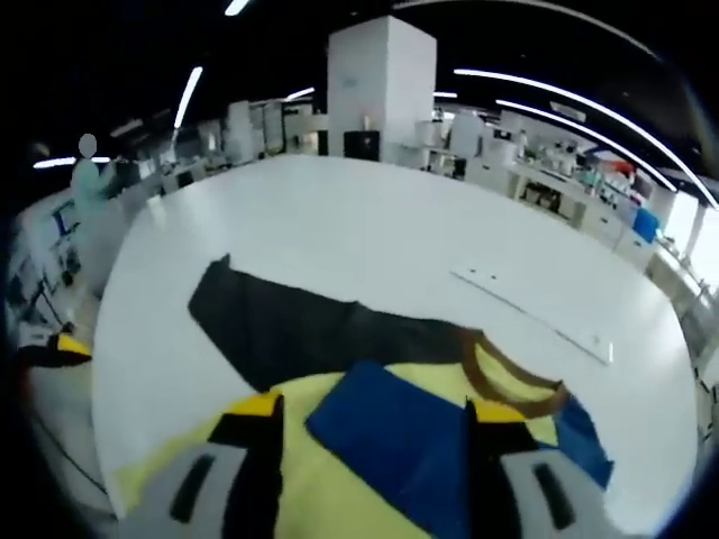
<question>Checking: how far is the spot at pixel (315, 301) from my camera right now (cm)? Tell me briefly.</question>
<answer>The spot at pixel (315, 301) has a depth from the camera of 27.9 centimeters.</answer>
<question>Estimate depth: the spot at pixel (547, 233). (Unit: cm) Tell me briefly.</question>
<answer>The spot at pixel (547, 233) appears at a camera distance of 50.3 centimeters.</answer>
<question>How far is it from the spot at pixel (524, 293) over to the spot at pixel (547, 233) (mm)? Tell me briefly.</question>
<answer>The distance from the spot at pixel (524, 293) to the spot at pixel (547, 233) is 358 millimeters.</answer>
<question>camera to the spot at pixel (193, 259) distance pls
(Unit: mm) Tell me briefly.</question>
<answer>The camera sees the spot at pixel (193, 259) at a depth of 366 millimeters.</answer>
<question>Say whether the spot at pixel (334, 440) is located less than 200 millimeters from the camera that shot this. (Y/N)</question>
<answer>Y.</answer>
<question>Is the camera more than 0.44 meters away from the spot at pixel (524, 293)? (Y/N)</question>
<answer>N.</answer>
